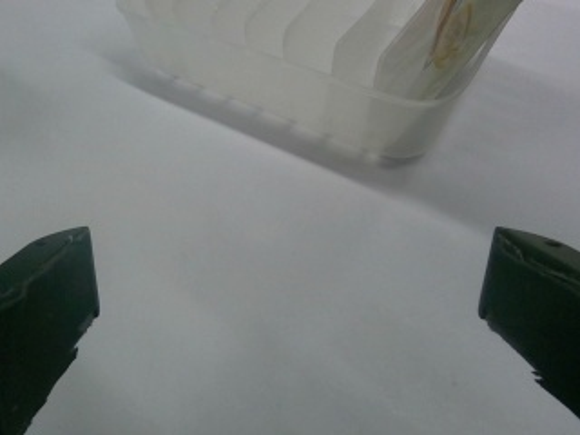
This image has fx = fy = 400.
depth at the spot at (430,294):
191mm
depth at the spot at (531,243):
80mm
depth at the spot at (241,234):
212mm
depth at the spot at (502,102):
257mm
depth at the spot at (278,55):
210mm
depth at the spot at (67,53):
307mm
